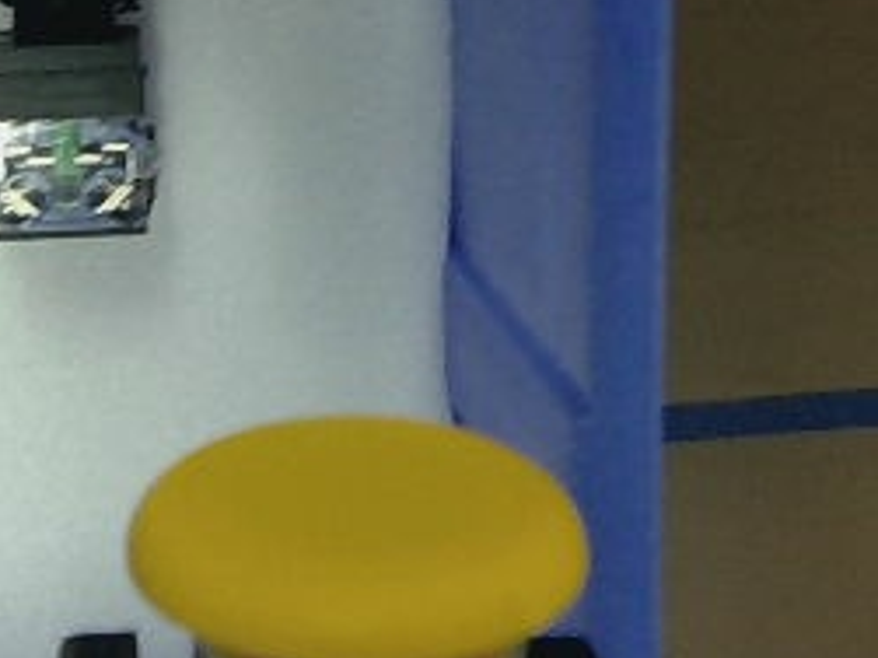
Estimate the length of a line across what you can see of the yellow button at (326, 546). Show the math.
Actual size ≈ 4.2 cm
Edge pixels: (131, 546), (585, 546)
Apparent size = 585 - 131 = 454 px
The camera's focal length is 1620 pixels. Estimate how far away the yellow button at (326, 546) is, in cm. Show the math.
Depth = focal length · actual size / apparent size = 1620 · 4.2 / 454 = 15.0 cm
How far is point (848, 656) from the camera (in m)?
0.419
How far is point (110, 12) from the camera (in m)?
0.325
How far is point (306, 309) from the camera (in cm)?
36.4
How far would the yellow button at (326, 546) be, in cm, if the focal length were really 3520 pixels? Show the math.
Depth = focal length · actual size / apparent size = 3520 · 4.2 / 454 = 32.6 cm
